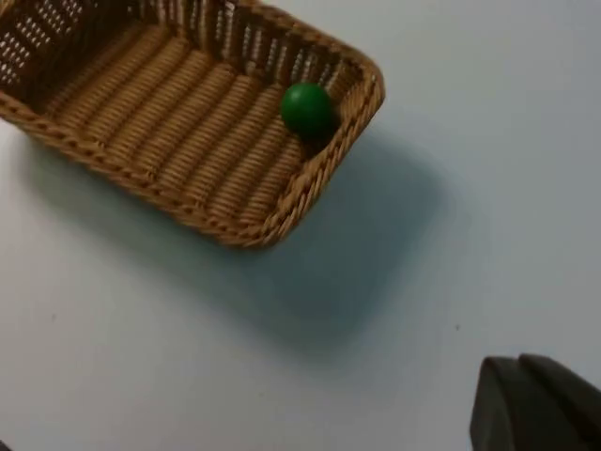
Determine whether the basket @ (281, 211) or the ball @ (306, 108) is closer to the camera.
the basket
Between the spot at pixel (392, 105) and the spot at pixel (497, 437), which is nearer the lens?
the spot at pixel (497, 437)
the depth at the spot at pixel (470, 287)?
~44.7 cm
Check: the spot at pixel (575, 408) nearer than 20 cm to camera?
yep
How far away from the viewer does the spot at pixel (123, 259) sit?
~43.3 cm
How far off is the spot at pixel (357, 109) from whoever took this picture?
~42.2 cm
